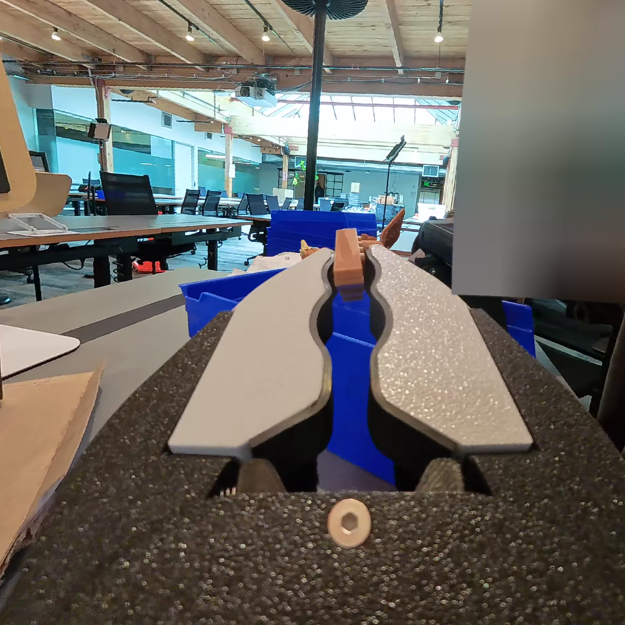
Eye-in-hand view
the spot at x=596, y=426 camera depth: 63 mm
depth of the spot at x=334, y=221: 1028 mm
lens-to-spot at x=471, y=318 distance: 88 mm
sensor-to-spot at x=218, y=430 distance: 71 mm
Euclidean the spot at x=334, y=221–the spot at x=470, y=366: 993 mm
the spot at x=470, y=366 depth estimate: 76 mm
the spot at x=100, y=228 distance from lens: 2062 mm
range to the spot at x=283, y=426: 70 mm
